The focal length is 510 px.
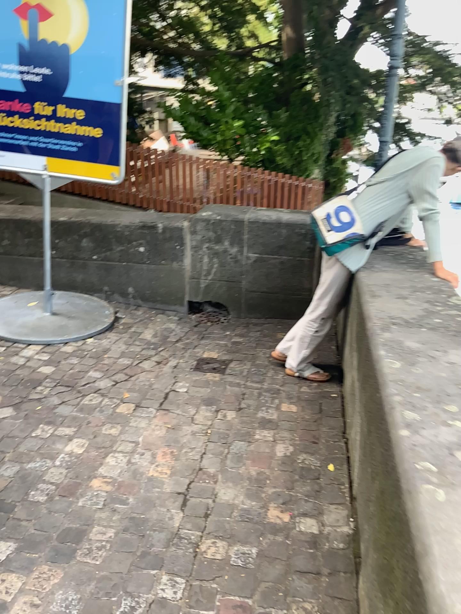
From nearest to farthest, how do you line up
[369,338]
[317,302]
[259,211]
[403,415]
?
[403,415]
[369,338]
[317,302]
[259,211]

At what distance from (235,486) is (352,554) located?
0.59m

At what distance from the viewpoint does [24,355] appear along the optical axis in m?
3.22

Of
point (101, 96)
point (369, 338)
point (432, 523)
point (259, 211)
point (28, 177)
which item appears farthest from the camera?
point (259, 211)

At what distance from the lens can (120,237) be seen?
407 cm

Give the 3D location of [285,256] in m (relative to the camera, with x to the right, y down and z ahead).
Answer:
(0.43, -0.34, 3.93)

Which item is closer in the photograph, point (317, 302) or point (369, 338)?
point (369, 338)

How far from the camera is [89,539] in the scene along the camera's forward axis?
184cm

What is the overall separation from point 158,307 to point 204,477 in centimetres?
219

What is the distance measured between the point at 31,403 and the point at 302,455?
1.44 m

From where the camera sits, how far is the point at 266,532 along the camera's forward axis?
1905mm

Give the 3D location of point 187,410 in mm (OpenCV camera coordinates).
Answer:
(-224, 584, 2715)

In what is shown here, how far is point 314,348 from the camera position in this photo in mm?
3117

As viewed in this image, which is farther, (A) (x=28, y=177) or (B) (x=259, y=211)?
(B) (x=259, y=211)

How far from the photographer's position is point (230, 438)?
2.47 meters

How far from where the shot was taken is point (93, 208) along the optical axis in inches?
164

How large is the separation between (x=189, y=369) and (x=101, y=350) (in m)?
0.64

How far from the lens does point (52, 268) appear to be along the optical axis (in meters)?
4.20

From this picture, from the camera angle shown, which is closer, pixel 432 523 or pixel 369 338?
pixel 432 523

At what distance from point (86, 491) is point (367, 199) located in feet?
6.22

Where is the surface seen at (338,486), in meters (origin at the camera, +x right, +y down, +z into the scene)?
(0.46, 0.79, 2.16)

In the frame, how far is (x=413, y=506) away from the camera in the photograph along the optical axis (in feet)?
3.42

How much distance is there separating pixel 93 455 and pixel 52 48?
2499mm
